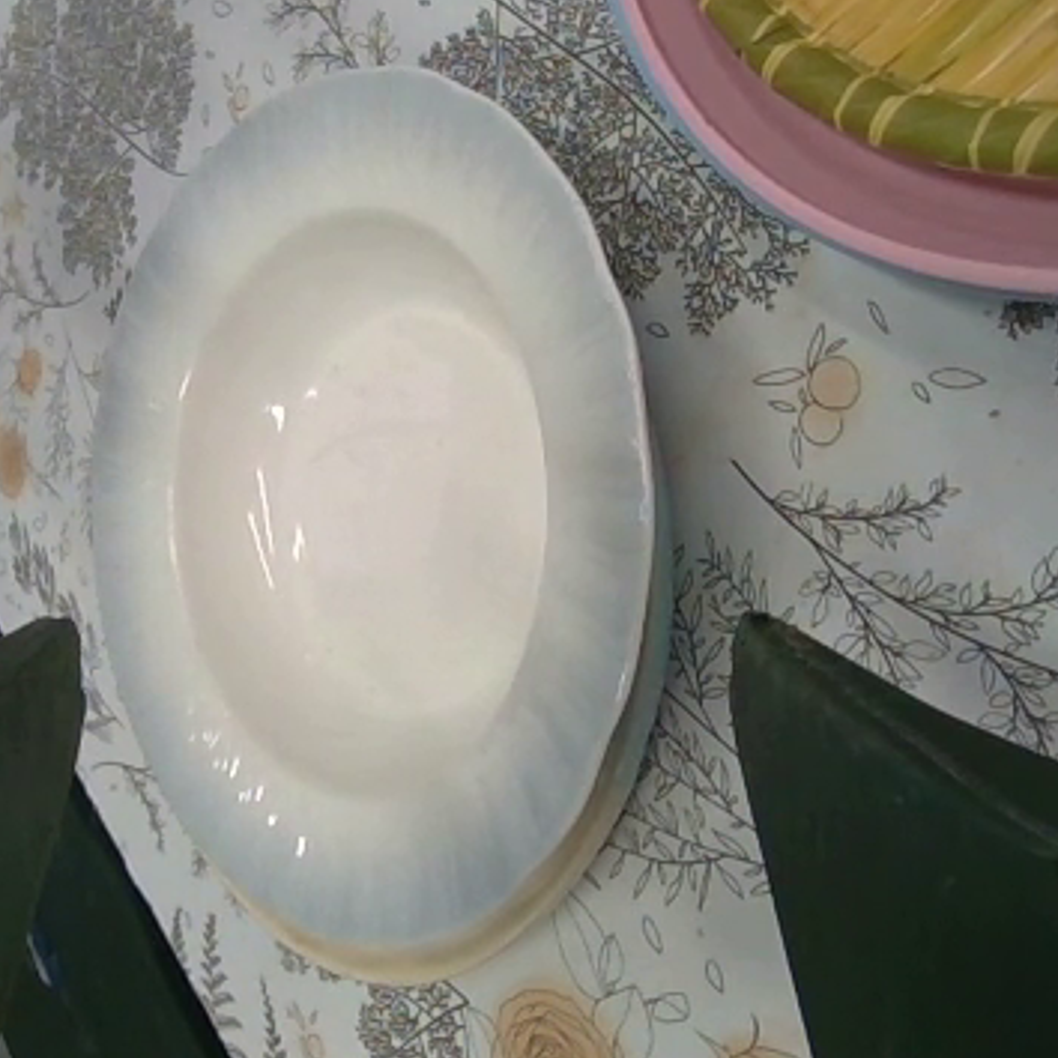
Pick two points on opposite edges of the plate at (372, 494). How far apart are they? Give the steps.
Physical size: about 17.6 cm
Edge pixels: (373, 73), (373, 945)
Size in the image = 945 - 73 = 872 px
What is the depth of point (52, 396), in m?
0.44
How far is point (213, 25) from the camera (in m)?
0.36
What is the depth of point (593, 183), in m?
0.25
